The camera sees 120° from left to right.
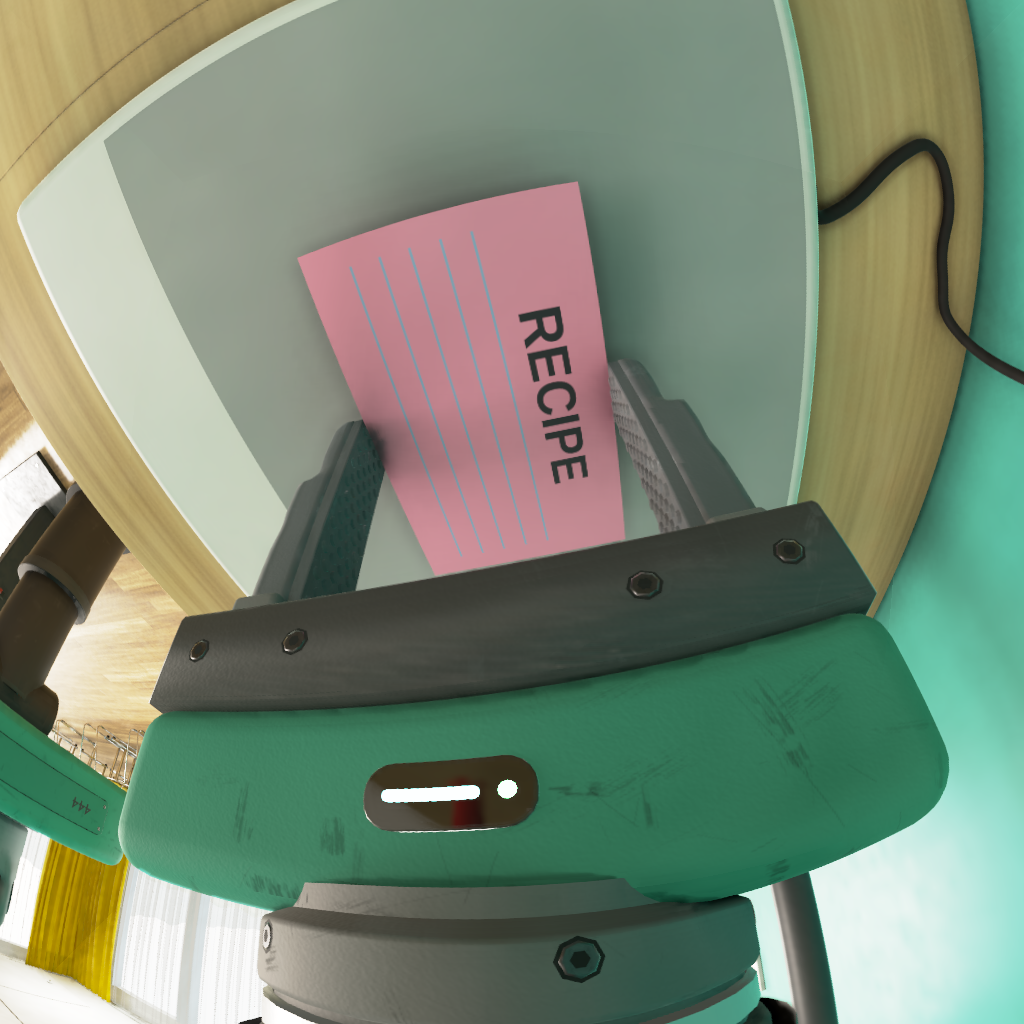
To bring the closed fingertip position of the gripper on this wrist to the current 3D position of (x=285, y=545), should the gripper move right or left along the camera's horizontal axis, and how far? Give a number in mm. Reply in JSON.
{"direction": "left", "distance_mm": 46}

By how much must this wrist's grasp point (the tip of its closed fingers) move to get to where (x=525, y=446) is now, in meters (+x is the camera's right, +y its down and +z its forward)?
(0.011, 0.009, 0.005)

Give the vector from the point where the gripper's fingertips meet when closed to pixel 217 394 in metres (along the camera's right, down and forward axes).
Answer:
(-0.107, -0.015, 0.012)

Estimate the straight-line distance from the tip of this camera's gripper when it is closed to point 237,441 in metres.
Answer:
0.11

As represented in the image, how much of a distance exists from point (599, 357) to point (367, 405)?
2.79 inches

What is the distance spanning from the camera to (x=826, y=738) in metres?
0.04

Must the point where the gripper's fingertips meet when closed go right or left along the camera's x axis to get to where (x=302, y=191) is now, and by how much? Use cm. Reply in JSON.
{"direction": "left", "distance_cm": 5.8}

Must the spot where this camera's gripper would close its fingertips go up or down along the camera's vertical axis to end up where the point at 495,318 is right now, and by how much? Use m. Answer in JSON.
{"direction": "up", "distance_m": 0.023}

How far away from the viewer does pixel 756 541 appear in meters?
0.06

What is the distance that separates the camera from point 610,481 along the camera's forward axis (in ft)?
0.54

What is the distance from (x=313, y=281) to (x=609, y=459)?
0.352 feet

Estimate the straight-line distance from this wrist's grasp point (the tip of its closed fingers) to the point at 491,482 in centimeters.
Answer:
2.4

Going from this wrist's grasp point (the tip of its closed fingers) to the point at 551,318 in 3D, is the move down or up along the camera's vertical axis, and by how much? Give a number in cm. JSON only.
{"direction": "up", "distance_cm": 2.3}

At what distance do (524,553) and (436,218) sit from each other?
0.401 feet

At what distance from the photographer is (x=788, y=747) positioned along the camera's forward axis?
39 millimetres

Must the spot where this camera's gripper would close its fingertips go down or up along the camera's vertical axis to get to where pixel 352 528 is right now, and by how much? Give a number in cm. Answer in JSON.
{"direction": "down", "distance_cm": 3.4}

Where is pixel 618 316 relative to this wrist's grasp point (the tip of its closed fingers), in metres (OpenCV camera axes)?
(0.043, -0.036, 0.003)

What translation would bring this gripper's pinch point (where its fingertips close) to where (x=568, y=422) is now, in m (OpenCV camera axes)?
(0.025, 0.002, 0.000)

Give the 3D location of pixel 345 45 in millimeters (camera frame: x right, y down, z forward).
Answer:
(-48, -135, 89)

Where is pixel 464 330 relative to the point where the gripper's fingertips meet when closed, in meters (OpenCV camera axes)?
(-0.006, -0.020, -0.021)
